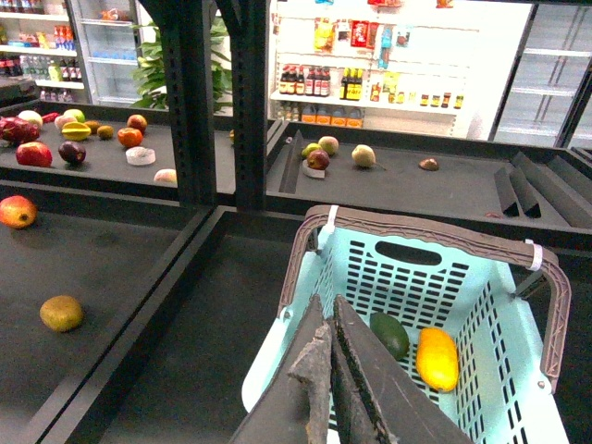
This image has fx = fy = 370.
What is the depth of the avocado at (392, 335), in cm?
61.4
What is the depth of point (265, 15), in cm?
74.1
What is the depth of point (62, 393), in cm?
48.2
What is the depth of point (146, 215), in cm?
94.4
